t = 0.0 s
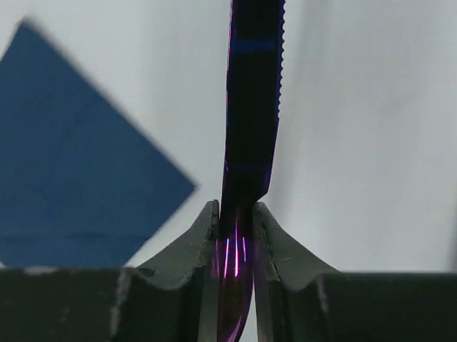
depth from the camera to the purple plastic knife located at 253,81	12.2 cm
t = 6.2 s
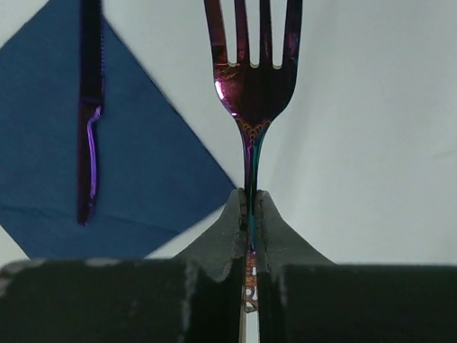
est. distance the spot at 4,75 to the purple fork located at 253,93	25.8 cm
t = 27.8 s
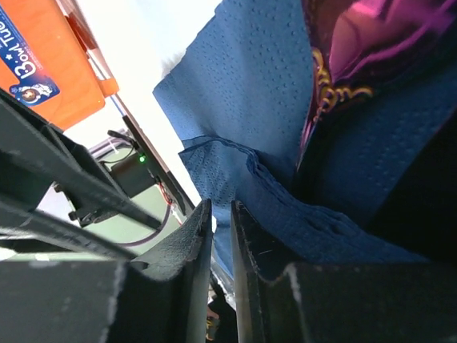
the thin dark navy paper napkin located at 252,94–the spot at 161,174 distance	42.0 cm
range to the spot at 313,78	6.8 cm
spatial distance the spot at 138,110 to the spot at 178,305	36.8 cm
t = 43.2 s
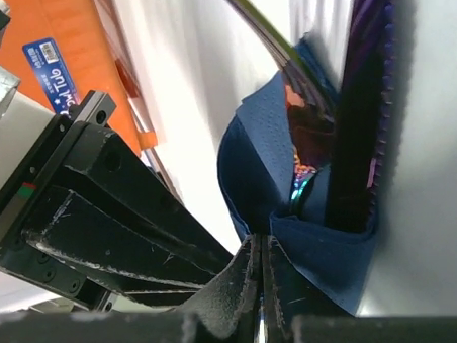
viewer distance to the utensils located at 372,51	7.6 cm
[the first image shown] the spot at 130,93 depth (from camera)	27.8 cm
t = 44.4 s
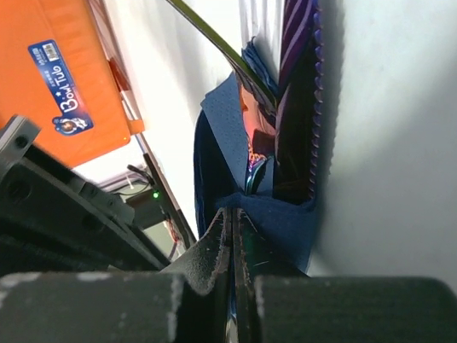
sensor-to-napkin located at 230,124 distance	12.8 cm
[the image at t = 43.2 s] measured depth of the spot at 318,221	12.0 cm
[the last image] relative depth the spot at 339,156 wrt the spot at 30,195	-5.2 cm
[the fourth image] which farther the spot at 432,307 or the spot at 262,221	the spot at 262,221
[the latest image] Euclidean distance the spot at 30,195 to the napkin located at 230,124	8.4 cm
